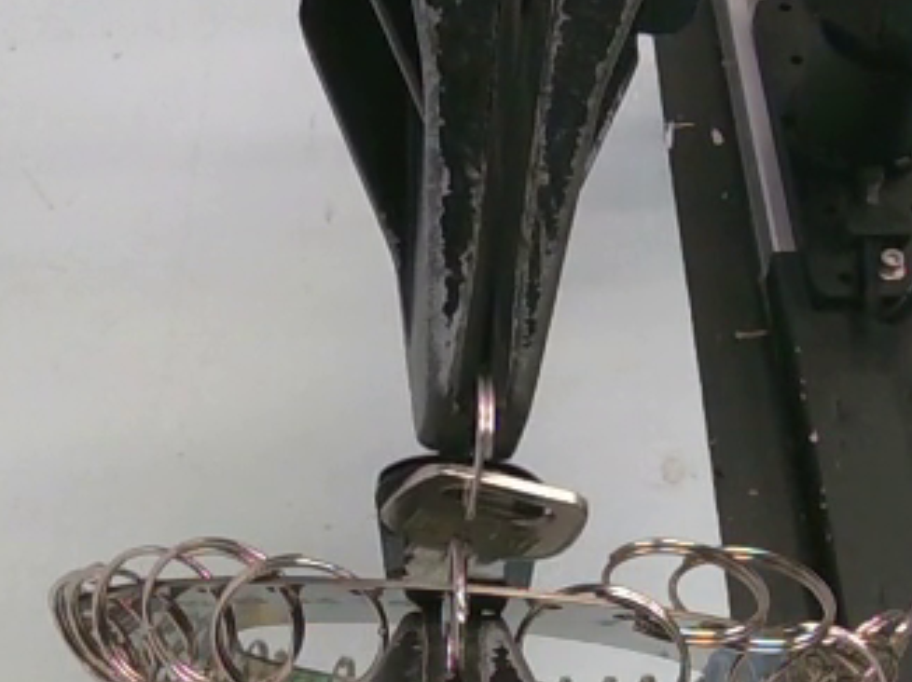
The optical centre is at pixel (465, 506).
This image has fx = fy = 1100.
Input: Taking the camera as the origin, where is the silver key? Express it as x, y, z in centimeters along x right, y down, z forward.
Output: (0.3, 0.1, 14.6)
